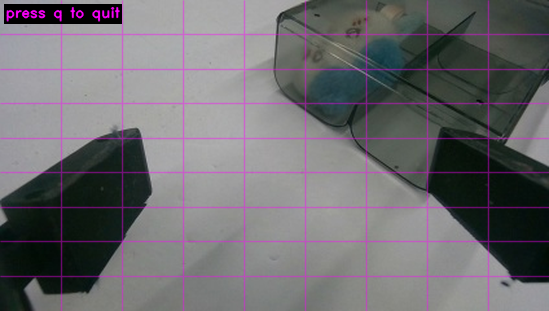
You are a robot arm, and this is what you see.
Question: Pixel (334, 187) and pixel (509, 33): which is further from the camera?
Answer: pixel (509, 33)

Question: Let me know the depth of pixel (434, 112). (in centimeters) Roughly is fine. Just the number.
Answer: 12

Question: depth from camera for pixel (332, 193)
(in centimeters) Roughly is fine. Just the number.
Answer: 14

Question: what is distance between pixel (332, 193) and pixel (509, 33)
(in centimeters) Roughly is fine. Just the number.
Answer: 22

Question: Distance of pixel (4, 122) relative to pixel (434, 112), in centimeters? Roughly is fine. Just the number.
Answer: 22

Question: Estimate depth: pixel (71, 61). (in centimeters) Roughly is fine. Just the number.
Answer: 19

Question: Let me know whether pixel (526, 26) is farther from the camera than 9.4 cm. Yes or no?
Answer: Yes.

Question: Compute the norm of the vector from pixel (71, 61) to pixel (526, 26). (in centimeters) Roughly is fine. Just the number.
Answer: 34

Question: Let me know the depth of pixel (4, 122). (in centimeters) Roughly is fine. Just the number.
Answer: 15

